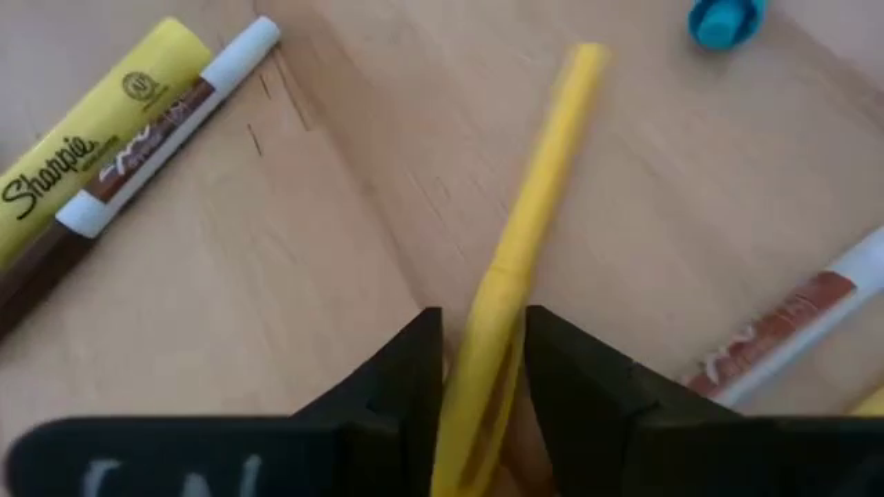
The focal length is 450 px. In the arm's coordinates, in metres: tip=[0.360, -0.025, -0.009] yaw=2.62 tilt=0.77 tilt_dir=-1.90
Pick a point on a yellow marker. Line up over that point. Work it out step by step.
Yellow marker: pixel (532, 227)
Going straight down, the gripper lands at: (487, 330)
Error right in the picture ≈ 0.013 m
Error up in the picture ≈ 0.024 m
Picture right, in the arm's axes = (cos(yaw), sin(yaw)) = (cos(2.62), sin(2.62)) = (-0.867, 0.498)
Picture up, in the arm's axes = (-sin(yaw), cos(yaw)) = (-0.498, -0.867)
Move = error right · picture right + error up · picture up = 0.013 · (-0.867, 0.498) + 0.024 · (-0.498, -0.867) = (-0.023, -0.014) m
Goal = tip + move = (0.360, -0.025) + (-0.023, -0.014) = (0.337, -0.039) m
Distance to move = √((-0.023)² + (-0.014)²) = 0.027 m
Lined up already (within 0.02 m)? 0.027 ≥ 0.02, so no
